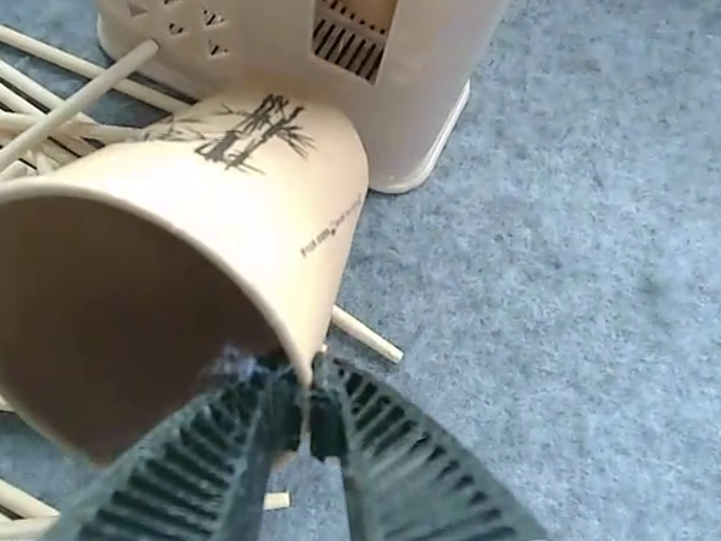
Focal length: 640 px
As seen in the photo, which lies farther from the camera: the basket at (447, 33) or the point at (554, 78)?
the point at (554, 78)
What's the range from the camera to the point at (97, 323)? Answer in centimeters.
15.8 cm
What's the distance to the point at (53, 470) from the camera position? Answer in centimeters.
19.9 cm
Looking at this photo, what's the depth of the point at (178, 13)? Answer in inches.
8.2 in
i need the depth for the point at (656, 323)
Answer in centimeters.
24.5 cm
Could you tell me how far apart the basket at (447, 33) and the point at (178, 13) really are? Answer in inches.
3.8 in
